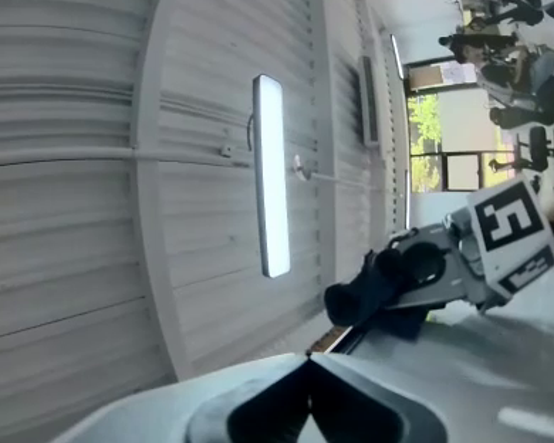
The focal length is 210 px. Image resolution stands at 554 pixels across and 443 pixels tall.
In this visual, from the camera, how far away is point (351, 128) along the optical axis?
263.9cm

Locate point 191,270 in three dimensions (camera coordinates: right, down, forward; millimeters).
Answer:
(-501, 274, 1184)

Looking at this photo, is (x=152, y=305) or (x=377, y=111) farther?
(x=377, y=111)

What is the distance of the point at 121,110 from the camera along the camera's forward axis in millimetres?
910

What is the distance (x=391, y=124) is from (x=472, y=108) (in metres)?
1.855

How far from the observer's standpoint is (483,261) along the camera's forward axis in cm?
12.7

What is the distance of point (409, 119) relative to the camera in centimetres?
427.9

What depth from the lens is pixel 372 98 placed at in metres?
2.519

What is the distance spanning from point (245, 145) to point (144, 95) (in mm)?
739

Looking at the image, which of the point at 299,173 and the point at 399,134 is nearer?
the point at 299,173

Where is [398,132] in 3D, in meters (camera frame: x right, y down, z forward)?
(2.582, -2.010, 4.163)

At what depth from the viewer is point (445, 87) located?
364.3cm

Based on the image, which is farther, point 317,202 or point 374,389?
point 317,202

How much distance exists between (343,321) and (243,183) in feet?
4.449

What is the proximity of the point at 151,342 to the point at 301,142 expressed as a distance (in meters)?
1.910

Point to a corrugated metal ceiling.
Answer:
(22,172)

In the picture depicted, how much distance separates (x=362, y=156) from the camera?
9.487 feet

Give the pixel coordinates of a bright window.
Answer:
(441, 154)

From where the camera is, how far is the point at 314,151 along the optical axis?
6.865 ft
